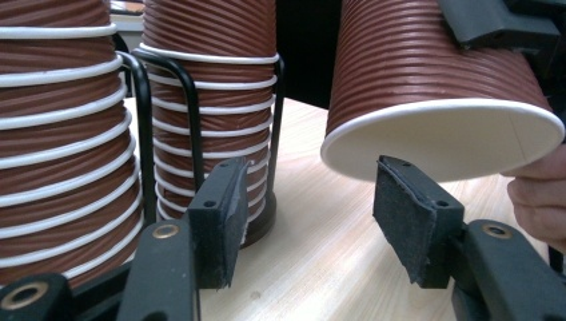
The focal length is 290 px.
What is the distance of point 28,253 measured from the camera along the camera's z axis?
0.387ft

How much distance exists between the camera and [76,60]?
10.8cm

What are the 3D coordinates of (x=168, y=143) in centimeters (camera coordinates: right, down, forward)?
(-7.3, -1.1, 18.4)

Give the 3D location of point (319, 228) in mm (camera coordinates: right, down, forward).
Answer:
(31, 56, 244)

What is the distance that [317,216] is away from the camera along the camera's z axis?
0.26 meters

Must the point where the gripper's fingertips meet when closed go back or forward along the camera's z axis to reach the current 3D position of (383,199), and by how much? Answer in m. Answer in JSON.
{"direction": "back", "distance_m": 0.018}

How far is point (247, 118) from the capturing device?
0.601 feet

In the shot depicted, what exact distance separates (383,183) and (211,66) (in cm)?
11.5

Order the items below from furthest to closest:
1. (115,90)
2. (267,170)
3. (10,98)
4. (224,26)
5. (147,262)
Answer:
(267,170)
(224,26)
(115,90)
(10,98)
(147,262)

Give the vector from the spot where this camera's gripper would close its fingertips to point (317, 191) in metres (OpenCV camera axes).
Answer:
(0.025, 0.024, 0.182)

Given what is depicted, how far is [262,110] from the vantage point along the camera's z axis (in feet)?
0.64

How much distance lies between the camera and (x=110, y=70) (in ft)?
0.41

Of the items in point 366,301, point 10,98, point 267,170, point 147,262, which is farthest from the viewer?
point 267,170

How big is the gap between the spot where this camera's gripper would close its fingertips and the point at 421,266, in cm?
5.1

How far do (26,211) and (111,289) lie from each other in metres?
0.08

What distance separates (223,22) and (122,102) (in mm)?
67

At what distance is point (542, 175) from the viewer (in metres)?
0.14

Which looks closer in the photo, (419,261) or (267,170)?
(419,261)

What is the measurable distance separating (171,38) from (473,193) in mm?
336

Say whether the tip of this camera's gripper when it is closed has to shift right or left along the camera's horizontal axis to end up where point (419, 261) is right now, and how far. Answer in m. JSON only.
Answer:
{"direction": "right", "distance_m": 0.026}

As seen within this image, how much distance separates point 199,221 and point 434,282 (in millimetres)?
63

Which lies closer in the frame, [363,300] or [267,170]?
[363,300]

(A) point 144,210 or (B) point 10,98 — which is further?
(A) point 144,210

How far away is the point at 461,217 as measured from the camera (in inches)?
2.75

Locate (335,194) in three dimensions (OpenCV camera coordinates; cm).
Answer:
(5.3, 3.4, 29.3)

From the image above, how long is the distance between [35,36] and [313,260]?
192 millimetres

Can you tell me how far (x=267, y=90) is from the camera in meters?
0.19
